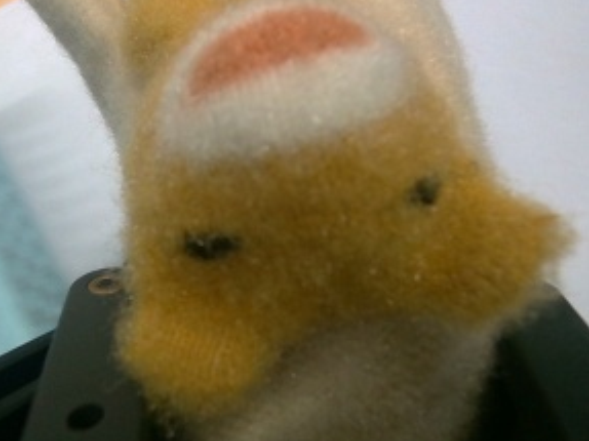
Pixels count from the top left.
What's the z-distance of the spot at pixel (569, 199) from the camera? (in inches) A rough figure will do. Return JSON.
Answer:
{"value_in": 9}
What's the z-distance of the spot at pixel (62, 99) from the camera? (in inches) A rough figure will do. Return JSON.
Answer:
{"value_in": 10}
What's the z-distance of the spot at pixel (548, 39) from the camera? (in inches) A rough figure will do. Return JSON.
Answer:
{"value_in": 11}
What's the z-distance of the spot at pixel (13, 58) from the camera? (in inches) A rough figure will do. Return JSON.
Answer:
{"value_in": 10}
